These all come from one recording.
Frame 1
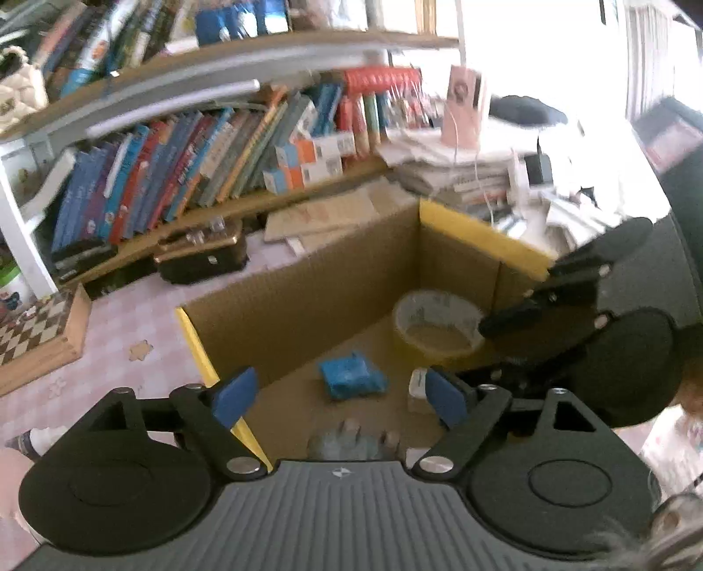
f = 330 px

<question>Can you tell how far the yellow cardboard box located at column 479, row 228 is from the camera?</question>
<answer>25.8 centimetres</answer>
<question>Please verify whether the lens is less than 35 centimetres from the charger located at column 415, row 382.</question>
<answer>Yes</answer>
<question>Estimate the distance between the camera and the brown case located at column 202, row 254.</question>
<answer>42.5 centimetres</answer>
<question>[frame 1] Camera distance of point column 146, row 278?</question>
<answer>47.8 centimetres</answer>
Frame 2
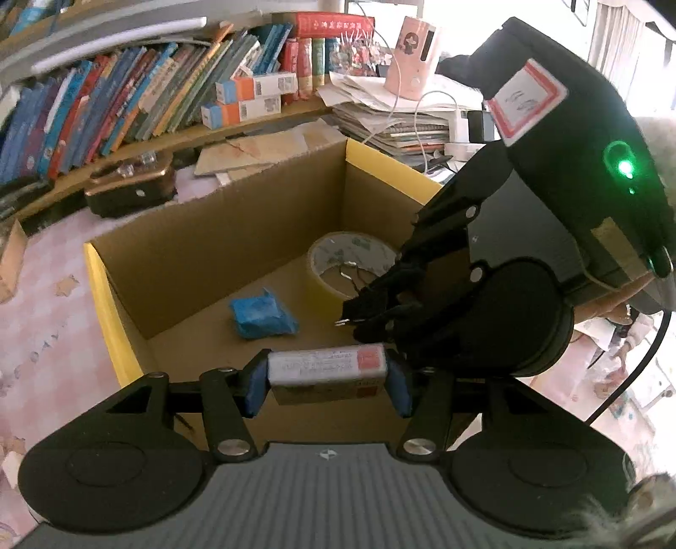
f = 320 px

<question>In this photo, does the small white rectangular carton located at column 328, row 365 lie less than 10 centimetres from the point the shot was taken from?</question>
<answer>No</answer>
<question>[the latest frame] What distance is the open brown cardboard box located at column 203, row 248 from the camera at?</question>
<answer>23.7 centimetres</answer>
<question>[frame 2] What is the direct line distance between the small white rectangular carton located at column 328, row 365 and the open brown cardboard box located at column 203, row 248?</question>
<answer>15.6 centimetres</answer>
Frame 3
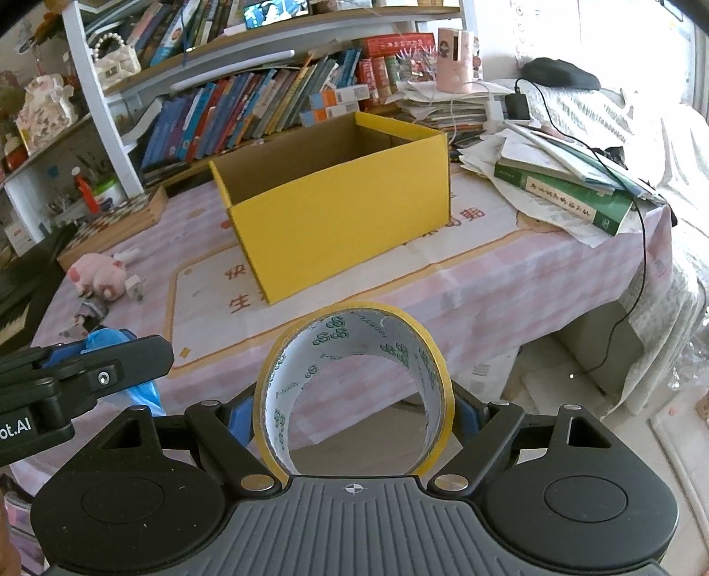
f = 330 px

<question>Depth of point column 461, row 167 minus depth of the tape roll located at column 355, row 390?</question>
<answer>14.5 centimetres</answer>
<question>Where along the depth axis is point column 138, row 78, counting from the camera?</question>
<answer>49.7 centimetres</answer>
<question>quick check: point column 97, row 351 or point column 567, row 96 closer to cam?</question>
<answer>Point column 97, row 351</answer>
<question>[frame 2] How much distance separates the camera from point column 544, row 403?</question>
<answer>6.8 centimetres</answer>
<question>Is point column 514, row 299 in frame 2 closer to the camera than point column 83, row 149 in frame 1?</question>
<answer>Yes</answer>
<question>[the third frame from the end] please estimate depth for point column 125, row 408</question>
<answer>7.3 centimetres</answer>
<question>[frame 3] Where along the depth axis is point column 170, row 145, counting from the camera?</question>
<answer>68.5 centimetres</answer>
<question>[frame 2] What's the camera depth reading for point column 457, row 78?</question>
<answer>94.4 centimetres</answer>
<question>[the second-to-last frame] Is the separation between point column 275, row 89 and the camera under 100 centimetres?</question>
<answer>Yes</answer>
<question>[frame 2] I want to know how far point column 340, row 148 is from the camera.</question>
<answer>27.3 centimetres</answer>
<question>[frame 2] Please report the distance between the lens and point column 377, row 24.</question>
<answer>67.9 centimetres</answer>
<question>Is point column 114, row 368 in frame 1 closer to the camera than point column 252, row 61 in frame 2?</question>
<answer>Yes</answer>
